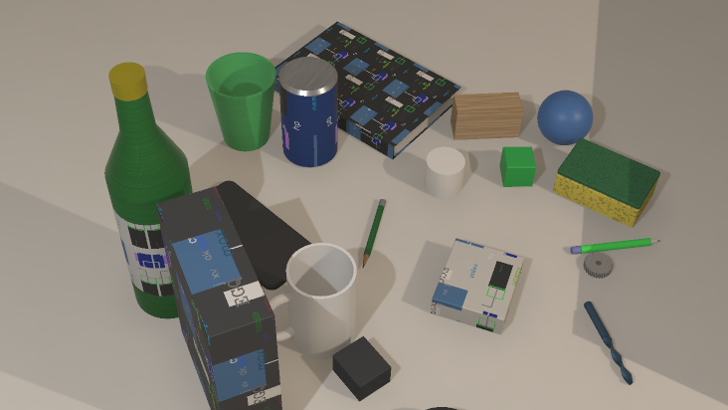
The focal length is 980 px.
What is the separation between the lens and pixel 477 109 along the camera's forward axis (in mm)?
1170

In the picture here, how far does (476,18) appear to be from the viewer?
136.2 centimetres

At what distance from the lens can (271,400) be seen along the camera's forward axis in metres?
0.87

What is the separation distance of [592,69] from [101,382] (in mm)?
741

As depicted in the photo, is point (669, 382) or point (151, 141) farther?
point (669, 382)

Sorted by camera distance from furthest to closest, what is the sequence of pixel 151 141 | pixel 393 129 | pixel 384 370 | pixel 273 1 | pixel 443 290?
1. pixel 273 1
2. pixel 393 129
3. pixel 443 290
4. pixel 384 370
5. pixel 151 141

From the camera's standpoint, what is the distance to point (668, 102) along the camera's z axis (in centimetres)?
125.5

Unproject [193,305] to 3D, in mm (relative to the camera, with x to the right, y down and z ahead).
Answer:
(-139, 81, 799)

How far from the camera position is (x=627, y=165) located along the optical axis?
112.5cm

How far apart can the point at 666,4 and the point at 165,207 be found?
86.0cm

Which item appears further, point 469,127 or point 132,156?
point 469,127

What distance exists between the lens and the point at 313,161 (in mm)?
1153

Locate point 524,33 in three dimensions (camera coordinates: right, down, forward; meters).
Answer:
(0.221, -0.236, 1.342)

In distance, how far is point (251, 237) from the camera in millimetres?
1082

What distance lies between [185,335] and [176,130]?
319mm

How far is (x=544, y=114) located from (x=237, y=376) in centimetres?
53.2

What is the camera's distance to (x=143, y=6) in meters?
1.36
